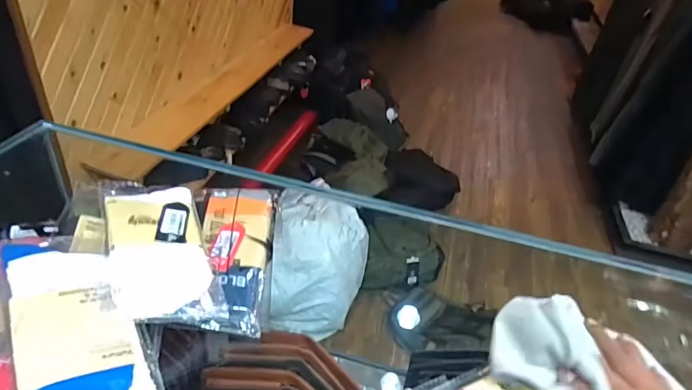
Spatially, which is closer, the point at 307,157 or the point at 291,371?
the point at 291,371

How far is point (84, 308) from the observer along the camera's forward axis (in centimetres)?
37.2

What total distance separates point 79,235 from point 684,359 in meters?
1.032

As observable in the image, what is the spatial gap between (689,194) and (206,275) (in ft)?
7.849

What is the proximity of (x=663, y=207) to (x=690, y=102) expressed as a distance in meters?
0.499

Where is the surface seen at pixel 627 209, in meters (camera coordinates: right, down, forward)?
(1.484, 0.078, 2.477)

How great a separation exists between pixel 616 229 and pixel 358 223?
1496 millimetres

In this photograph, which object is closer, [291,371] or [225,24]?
[291,371]

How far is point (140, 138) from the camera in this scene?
174.7cm

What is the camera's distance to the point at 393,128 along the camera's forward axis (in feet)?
8.757

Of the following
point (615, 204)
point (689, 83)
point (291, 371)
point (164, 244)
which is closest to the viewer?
point (164, 244)

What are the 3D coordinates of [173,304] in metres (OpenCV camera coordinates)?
(-0.150, 0.096, 0.409)

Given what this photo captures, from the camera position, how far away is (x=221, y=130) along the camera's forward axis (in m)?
2.059

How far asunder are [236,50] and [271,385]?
1.906 metres

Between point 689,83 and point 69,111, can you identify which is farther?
point 689,83

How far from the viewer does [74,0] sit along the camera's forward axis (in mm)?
1312

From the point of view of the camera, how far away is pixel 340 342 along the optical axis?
1.767 m

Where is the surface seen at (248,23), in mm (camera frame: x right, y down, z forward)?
(-477, -835, 2290)

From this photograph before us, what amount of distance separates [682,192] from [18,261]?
8.261 ft

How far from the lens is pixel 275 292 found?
1.614m

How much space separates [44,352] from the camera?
0.343 m

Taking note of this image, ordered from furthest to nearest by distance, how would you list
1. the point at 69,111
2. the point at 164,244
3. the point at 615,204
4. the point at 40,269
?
the point at 615,204, the point at 69,111, the point at 164,244, the point at 40,269

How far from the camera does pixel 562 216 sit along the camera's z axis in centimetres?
255.4
